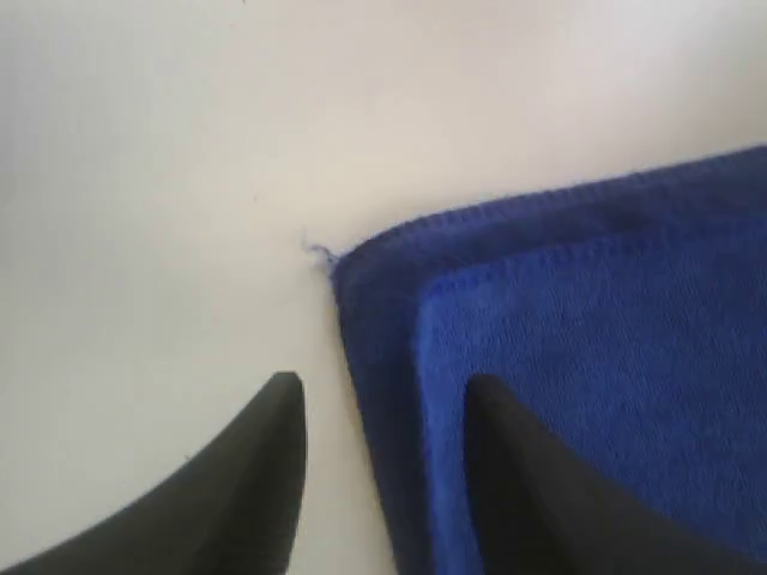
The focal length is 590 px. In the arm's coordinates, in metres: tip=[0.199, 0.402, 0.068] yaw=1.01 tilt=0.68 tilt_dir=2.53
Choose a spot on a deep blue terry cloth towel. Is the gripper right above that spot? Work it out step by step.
Deep blue terry cloth towel: at (611, 296)
Spot straight below the gripper: (366, 433)
Error right in the image: about 0.079 m
Error up in the image: about 0.045 m
Image right, in the arm's axes = (cos(yaw), sin(yaw)) = (cos(1.01), sin(1.01)) = (0.532, 0.847)
Image up, in the arm's axes = (-sin(yaw), cos(yaw)) = (-0.847, 0.532)
Move = error right * image right + error up * image up = 0.079 * (0.532, 0.847) + 0.045 * (-0.847, 0.532) = (0.004, 0.091) m
Target = tip + move = (0.199, 0.402) + (0.004, 0.091) = (0.203, 0.493) m
Distance to move = sqrt(0.004^2 + 0.091^2) = 0.091 m
Lined up (within 0.02 m)? 0.091 >= 0.02, so no
